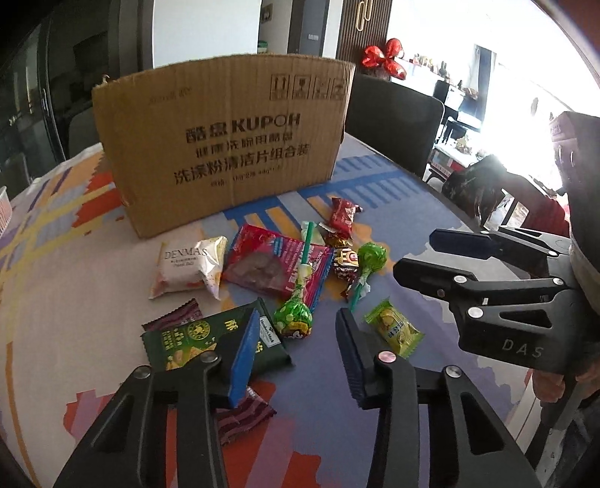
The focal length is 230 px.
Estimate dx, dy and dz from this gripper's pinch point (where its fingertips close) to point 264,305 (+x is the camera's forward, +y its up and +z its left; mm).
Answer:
(24, 1, 22)

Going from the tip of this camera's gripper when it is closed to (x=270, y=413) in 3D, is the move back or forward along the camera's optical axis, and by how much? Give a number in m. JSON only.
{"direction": "back", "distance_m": 0.018}

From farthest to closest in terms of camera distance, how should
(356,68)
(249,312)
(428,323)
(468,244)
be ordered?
(356,68), (428,323), (468,244), (249,312)

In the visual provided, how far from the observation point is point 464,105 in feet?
8.04

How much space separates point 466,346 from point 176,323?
0.17 meters

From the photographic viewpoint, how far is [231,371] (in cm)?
6.9

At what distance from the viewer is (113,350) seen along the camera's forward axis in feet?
0.40

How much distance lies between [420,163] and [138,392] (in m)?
0.76

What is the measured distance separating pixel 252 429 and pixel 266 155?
218 mm

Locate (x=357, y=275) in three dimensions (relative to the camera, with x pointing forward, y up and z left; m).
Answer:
(0.175, -0.016, -0.047)

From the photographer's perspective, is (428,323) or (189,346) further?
(428,323)

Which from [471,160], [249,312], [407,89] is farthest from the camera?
[471,160]

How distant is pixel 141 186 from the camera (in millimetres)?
151

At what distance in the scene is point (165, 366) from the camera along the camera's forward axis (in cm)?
10.8

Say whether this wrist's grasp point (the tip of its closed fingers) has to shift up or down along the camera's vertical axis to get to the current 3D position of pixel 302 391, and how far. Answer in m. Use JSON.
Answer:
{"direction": "down", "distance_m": 0.050}

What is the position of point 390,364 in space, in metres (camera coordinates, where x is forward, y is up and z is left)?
(0.069, -0.038, -0.032)

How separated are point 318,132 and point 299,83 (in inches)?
2.33

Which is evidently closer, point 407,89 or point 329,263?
point 329,263

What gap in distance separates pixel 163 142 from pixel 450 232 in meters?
0.23

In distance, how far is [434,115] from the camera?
0.51m

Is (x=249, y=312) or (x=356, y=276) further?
(x=356, y=276)

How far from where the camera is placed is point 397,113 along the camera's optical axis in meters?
0.58

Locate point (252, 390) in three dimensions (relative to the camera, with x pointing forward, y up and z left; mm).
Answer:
(118, -80, 26)

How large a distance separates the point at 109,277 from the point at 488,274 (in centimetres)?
40.5

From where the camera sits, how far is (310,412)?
0.12 meters

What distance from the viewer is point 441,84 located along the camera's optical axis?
7.391 feet

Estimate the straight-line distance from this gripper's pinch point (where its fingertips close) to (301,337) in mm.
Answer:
18
